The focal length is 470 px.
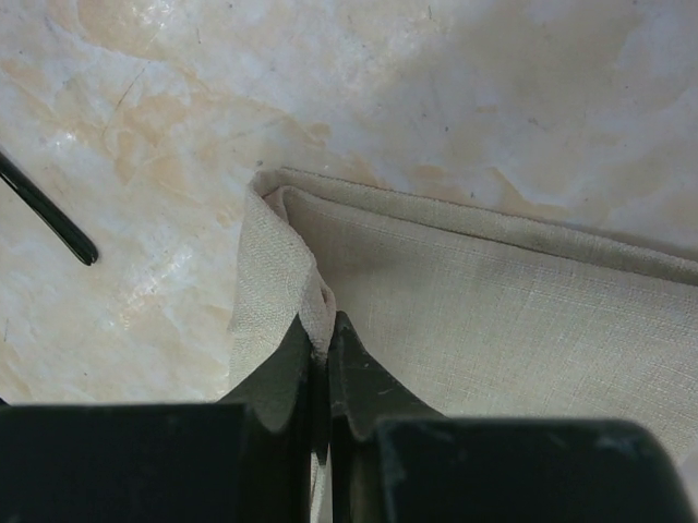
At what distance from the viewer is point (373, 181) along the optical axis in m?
0.162

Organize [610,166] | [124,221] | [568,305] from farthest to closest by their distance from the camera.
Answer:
[124,221] > [568,305] > [610,166]

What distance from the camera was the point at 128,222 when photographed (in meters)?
0.192

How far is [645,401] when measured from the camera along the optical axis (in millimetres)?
176

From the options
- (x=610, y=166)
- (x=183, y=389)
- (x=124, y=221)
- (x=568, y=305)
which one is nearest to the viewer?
(x=610, y=166)

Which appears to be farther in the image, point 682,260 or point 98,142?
point 98,142

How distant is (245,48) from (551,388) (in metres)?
0.163

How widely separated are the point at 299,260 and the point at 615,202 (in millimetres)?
99

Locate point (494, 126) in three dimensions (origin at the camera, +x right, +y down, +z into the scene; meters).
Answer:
(0.044, -0.041, 0.145)

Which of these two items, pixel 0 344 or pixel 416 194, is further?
pixel 0 344

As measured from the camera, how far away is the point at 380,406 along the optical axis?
3.06 inches

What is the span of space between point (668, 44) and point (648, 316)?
84 millimetres

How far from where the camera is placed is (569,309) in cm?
16.6

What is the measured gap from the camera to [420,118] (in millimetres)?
149

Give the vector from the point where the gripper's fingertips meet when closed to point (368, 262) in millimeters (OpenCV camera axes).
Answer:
(15, -19, 25)

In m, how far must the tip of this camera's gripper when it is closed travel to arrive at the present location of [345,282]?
0.033

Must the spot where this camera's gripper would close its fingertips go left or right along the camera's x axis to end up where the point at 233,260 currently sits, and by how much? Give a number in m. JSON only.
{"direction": "left", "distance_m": 0.039}

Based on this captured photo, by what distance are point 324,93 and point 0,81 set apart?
129mm

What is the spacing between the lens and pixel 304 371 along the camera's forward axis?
0.313ft

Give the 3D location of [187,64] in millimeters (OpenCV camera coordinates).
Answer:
(-55, -66, 155)

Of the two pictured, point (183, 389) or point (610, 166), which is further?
point (183, 389)

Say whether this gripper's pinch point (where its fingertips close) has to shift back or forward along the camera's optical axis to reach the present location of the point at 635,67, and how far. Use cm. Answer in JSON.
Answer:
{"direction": "back", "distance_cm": 1.8}

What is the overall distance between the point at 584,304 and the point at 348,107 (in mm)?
103

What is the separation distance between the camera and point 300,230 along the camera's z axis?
0.172 meters

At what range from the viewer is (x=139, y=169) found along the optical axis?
0.178 m

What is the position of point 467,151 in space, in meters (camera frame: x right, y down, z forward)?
(0.037, -0.035, 0.151)

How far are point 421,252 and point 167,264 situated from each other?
0.107m
